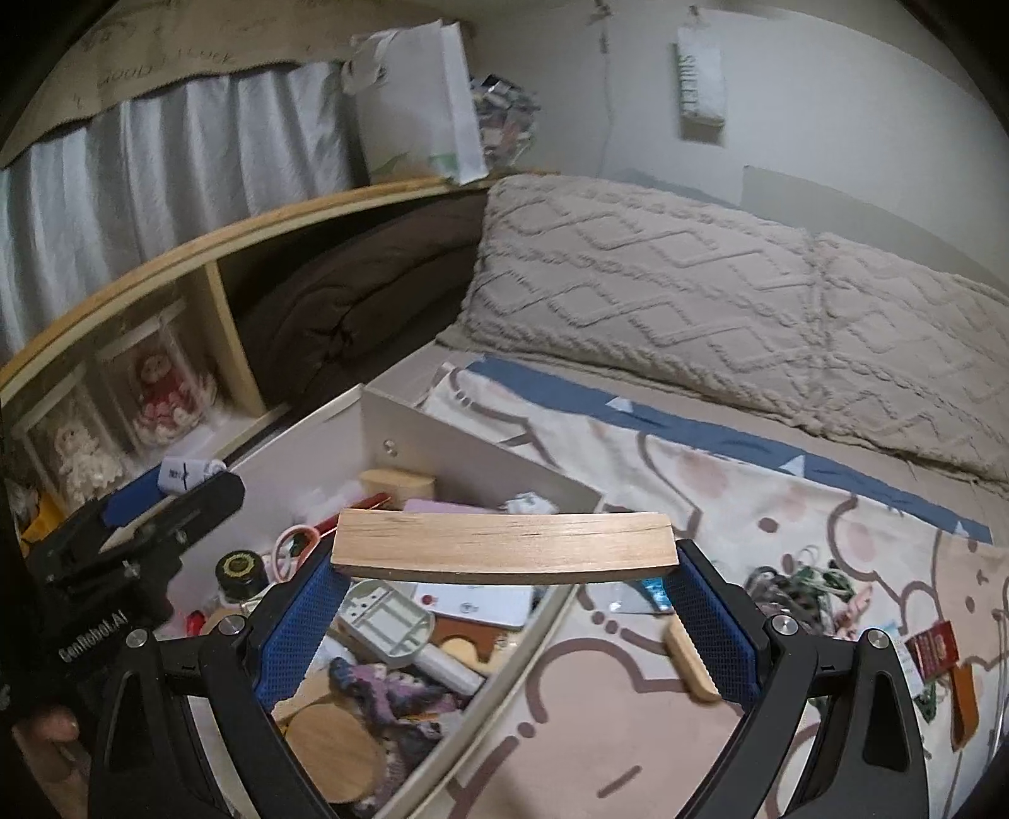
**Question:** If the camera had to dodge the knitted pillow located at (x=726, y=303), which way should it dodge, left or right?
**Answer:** left

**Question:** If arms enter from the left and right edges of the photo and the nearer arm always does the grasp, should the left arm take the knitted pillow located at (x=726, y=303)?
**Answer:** no

